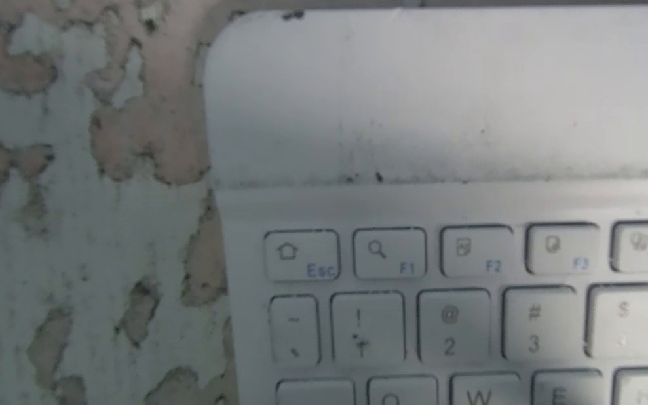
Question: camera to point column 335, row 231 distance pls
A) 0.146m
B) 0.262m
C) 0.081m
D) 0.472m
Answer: C

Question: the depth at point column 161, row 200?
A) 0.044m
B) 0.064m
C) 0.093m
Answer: C

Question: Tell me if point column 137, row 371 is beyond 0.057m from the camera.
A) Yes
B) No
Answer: A

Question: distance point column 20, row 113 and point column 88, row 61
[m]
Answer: 0.014m.

